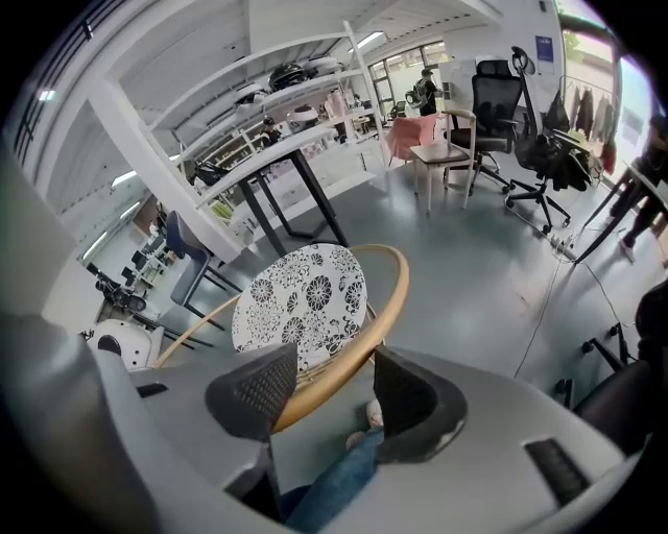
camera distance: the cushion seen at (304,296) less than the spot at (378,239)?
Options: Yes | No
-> Yes
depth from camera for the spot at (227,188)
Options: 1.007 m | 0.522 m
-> 0.522 m
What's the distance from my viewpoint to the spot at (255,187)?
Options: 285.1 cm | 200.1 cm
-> 200.1 cm
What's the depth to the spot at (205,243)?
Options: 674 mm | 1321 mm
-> 1321 mm
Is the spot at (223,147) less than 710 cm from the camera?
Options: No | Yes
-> Yes
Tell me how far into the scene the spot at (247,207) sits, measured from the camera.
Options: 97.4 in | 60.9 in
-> 60.9 in
